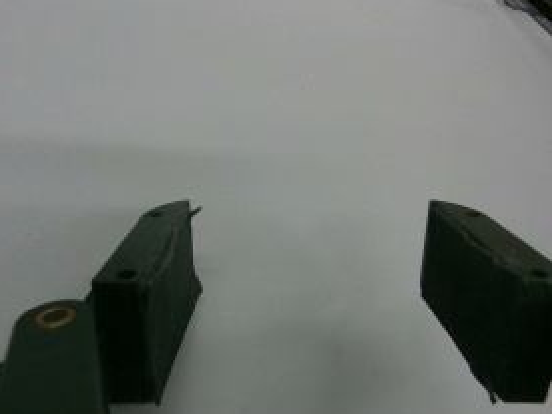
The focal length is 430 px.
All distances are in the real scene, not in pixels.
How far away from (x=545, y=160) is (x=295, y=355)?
0.591 feet

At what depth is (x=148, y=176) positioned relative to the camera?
0.401ft

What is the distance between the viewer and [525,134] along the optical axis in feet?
0.738

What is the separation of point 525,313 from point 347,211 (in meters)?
0.078

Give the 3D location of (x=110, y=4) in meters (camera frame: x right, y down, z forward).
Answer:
(-0.062, -0.075, 0.159)

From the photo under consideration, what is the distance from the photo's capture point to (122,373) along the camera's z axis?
66mm

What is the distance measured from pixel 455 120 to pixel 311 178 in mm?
99

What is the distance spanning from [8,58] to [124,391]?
11.0 centimetres

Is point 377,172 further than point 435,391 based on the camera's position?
Yes

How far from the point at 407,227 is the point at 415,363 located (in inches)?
1.87

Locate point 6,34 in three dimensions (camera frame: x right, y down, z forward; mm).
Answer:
(-83, -53, 132)

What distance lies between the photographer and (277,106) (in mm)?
162

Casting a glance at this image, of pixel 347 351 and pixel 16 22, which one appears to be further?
pixel 16 22

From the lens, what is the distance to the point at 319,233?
5.28 inches

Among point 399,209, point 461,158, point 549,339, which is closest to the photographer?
point 549,339

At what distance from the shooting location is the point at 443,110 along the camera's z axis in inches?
8.14

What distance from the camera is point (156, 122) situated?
0.135 meters

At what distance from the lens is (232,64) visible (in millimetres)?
166

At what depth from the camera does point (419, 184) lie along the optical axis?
16.7 centimetres

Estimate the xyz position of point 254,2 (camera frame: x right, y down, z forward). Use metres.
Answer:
(-0.010, -0.095, 0.199)

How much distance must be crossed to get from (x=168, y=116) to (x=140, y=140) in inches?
0.57

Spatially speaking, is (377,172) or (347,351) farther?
(377,172)

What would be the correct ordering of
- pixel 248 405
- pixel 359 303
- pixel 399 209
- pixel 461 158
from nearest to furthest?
pixel 248 405 → pixel 359 303 → pixel 399 209 → pixel 461 158
